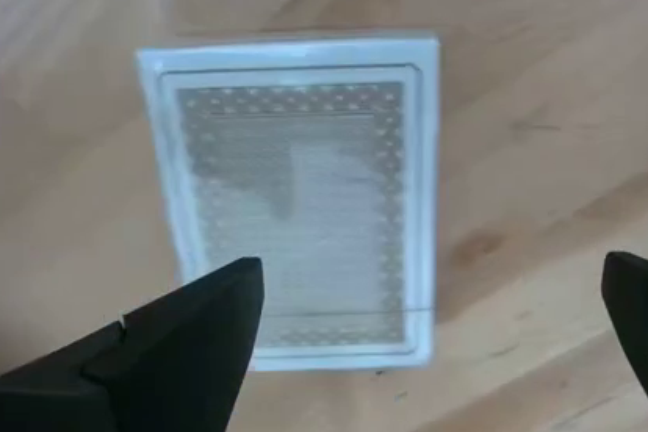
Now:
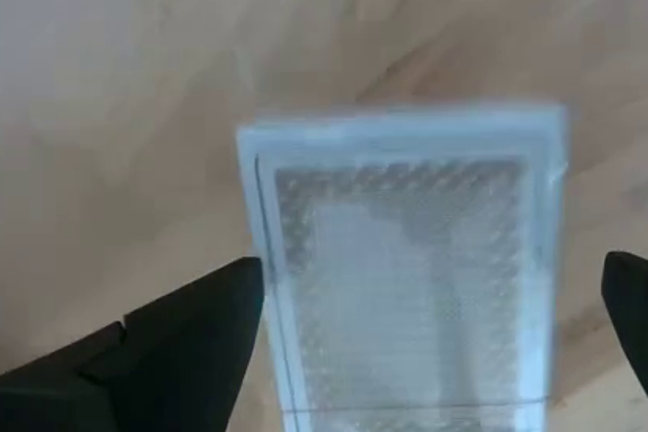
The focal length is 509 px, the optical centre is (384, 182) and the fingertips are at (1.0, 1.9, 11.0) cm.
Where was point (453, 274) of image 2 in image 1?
[343, 191]
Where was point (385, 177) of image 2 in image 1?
[278, 99]
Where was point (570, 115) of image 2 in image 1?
[445, 44]
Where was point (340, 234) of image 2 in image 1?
[239, 151]
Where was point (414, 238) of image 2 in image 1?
[306, 157]
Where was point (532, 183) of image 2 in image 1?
[412, 108]
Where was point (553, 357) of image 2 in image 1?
[436, 269]
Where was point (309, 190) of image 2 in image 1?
[208, 109]
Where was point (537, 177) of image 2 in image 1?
[416, 102]
